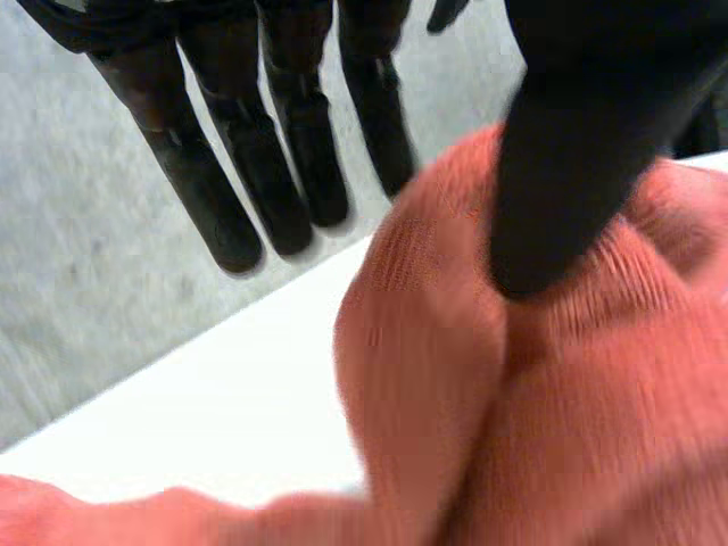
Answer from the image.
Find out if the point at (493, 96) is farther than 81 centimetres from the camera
Yes
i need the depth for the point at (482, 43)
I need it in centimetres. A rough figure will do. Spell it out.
One hundred twenty-six centimetres
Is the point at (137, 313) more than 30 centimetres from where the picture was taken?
Yes
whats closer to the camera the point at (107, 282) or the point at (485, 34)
The point at (107, 282)
